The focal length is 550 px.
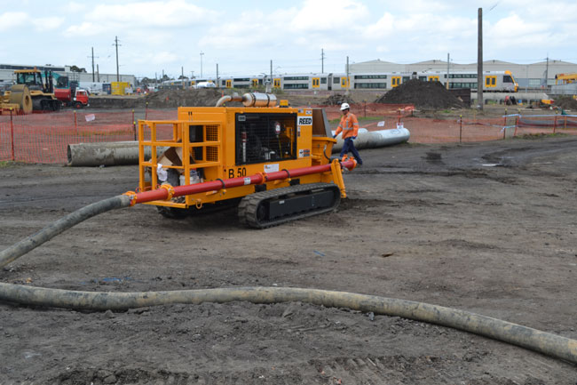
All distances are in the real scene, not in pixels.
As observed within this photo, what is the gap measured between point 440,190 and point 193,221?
6.54 m

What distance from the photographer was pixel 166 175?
9.06m

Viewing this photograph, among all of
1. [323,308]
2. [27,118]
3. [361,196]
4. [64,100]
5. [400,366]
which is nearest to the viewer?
[400,366]

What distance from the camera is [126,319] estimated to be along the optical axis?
5062 mm

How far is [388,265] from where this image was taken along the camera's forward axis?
288 inches

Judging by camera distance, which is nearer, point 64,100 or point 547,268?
point 547,268

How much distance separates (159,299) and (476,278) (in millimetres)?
3780

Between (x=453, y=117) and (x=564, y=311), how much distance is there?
108 ft

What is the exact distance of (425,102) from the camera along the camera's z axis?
48.6 m

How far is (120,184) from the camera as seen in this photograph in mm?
13672

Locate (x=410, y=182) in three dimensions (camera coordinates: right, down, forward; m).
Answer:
(3.26, -0.26, 14.79)

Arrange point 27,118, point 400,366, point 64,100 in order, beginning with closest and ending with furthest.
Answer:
point 400,366, point 27,118, point 64,100

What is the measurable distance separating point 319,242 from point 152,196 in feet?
8.65

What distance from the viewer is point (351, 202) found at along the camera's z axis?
1210 centimetres

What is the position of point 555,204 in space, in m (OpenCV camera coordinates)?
(5.78, 0.25, 12.02)

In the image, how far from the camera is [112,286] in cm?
612

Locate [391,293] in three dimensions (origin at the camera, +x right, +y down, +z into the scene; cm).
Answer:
(114, 113, 618)

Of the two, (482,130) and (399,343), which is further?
(482,130)

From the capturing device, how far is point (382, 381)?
4.09 m

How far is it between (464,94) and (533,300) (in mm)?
50696

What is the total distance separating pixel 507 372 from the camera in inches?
167

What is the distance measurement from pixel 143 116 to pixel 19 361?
39293mm

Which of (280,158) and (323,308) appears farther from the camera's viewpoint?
(280,158)
